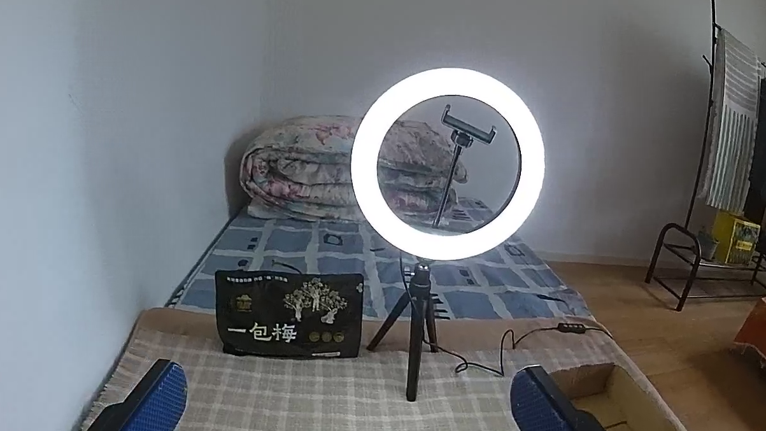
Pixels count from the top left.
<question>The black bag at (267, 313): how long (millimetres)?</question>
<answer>Approx. 237 mm</answer>
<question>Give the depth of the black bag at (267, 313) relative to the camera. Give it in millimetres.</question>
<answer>Approx. 616 mm</answer>
